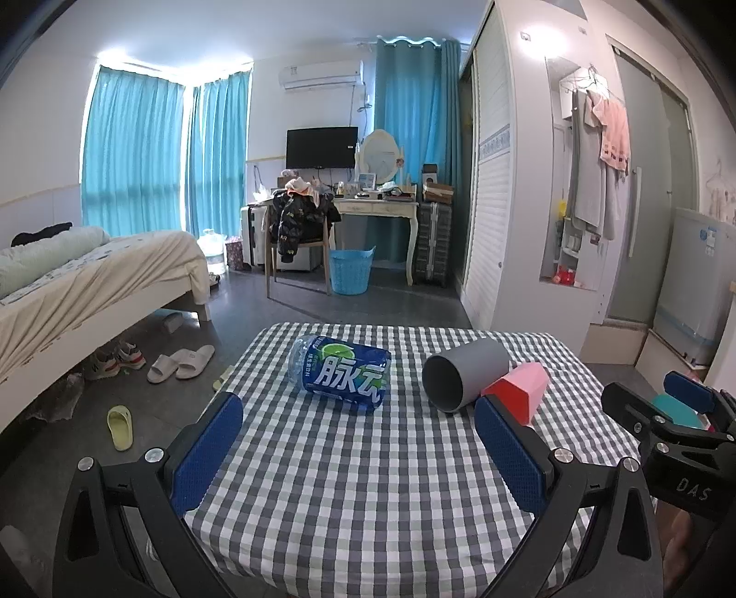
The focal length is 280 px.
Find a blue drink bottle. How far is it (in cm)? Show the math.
Location: (343, 373)
Edge pixels: (291, 351), (387, 385)
Size in pixels = √((387 - 291)² + (385 - 351)²) = 102 px
Actual size ≈ 11.5 cm
Distance from the camera = focal length × actual size / size in pixels = 280 × 11.5 / 102 = 31.6 cm
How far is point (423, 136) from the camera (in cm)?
227.5
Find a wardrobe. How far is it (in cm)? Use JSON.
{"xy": [497, 193], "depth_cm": 125.0}
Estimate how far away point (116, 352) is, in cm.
106.9
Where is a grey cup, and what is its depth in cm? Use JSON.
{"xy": [465, 375], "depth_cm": 28.5}
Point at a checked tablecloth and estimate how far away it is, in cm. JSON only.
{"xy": [345, 469], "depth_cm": 23.8}
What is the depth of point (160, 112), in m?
2.058
